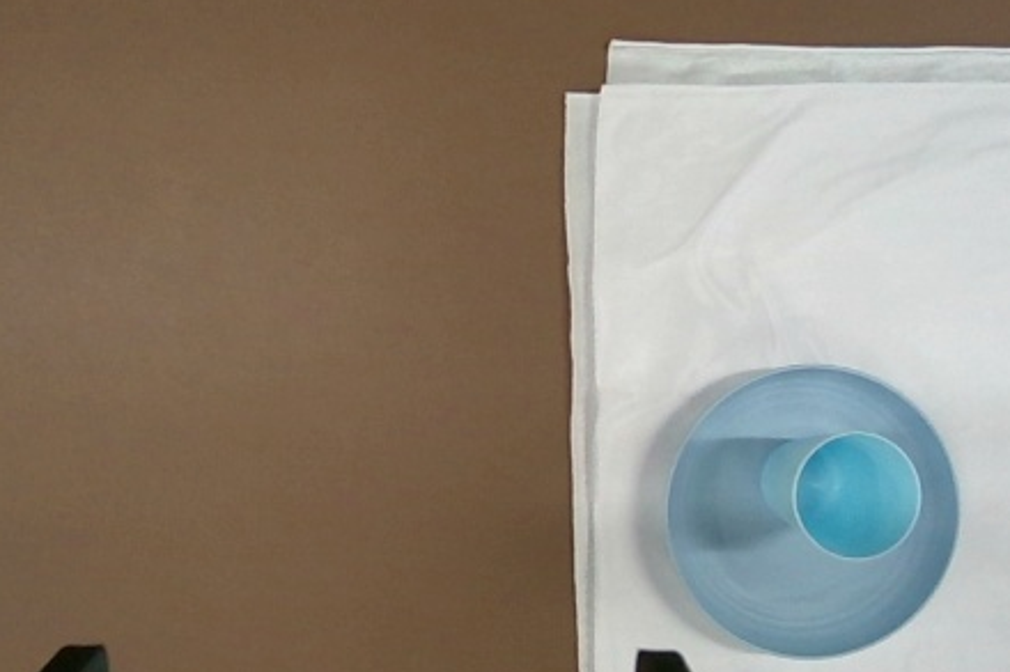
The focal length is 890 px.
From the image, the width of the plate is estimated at twenty centimetres.
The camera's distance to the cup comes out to fifty-seven centimetres.
